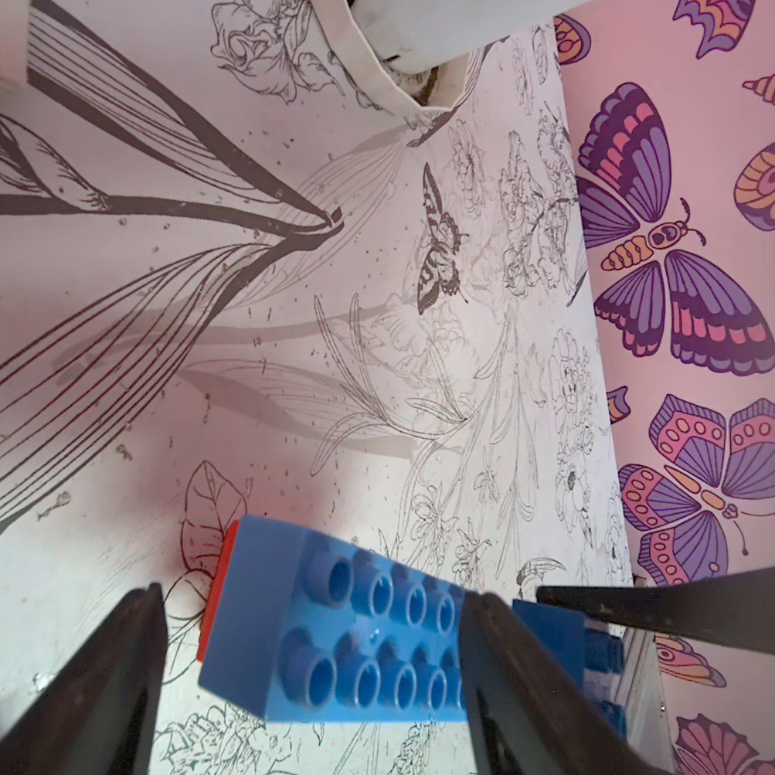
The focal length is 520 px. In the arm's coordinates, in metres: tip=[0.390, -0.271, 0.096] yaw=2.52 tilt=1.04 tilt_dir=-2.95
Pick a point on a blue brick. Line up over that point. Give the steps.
Blue brick: pixel (334, 639)
Spot straight below the gripper: (295, 615)
Gap right in the image ≈ 0.011 m
Gap up in the image ≈ -0.007 m
Image right, in the arm's axes = (cos(yaw), sin(yaw)) = (cos(2.52), sin(2.52)) = (-0.813, 0.582)
Image up, in the arm's axes = (-sin(yaw), cos(yaw)) = (-0.582, -0.813)
Move = gap right × image right + gap up × image up = 0.011 × (-0.813, 0.582) + (-0.007) × (-0.582, -0.813) = (-0.005, 0.012) m
New position = tip + move = (0.390, -0.271) + (-0.005, 0.012) = (0.385, -0.259) m
Distance to move = √((-0.005)² + 0.012²) = 0.013 m
Lined up to begin with (within 0.02 m)? 0.013 < 0.02, so yes
